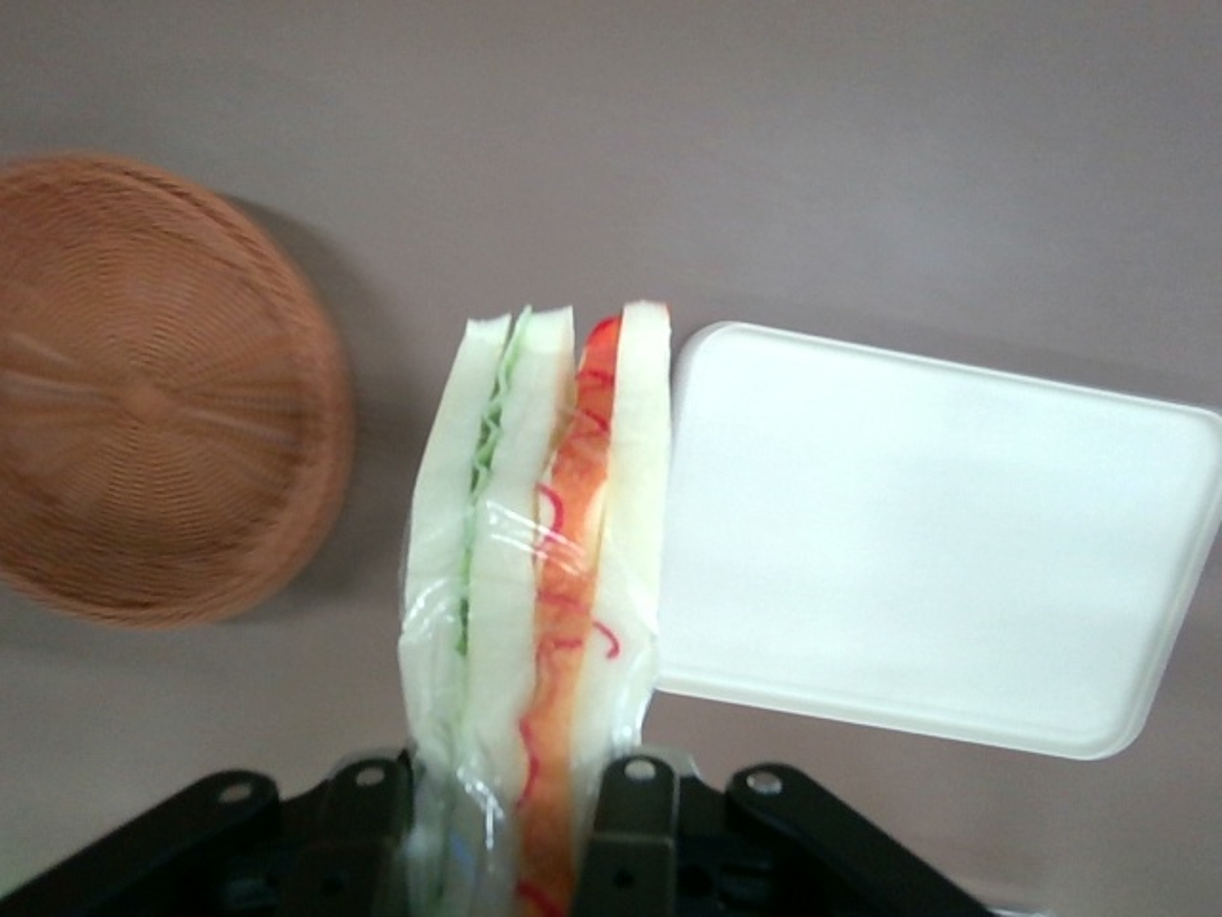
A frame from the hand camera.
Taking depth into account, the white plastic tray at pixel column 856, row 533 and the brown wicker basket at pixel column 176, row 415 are 0.471 m apart.
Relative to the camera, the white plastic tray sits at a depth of 0.515 m.
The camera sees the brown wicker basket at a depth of 0.497 m.
